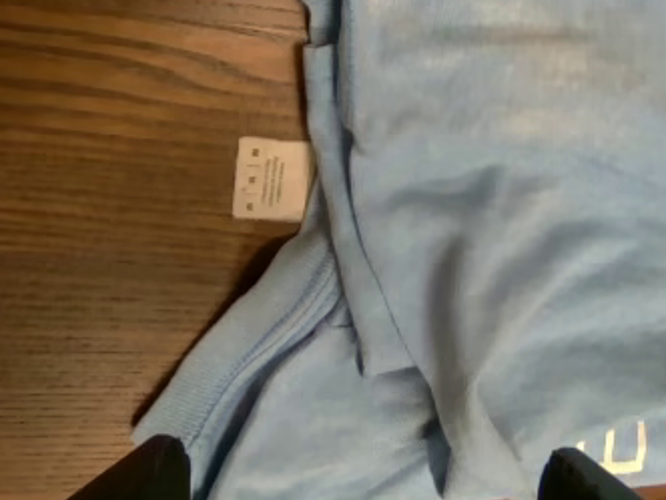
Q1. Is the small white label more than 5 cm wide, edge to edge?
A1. nope

